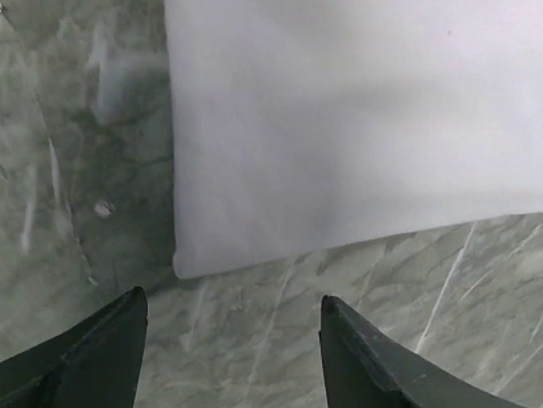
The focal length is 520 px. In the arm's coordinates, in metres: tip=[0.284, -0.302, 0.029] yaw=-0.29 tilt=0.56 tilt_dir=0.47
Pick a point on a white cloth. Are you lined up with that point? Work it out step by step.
White cloth: at (382, 78)
Spot straight below the gripper: (210, 276)
Gap right in the picture ≈ 0.053 m
Gap up in the picture ≈ 0.057 m
Picture right, in the arm's axes = (cos(yaw), sin(yaw)) = (cos(-0.29), sin(-0.29)) = (0.958, -0.286)
Picture up, in the arm's axes = (-sin(yaw), cos(yaw)) = (0.286, 0.958)
Move = gap right × picture right + gap up × picture up = 0.053 × (0.958, -0.286) + 0.057 × (0.286, 0.958) = (0.067, 0.039) m
Goal = tip + move = (0.284, -0.302) + (0.067, 0.039) = (0.351, -0.263) m
Length of the move = √(0.067² + 0.039²) = 0.078 m
Lined up (within 0.02 m)? 0.078 ≥ 0.02, so no
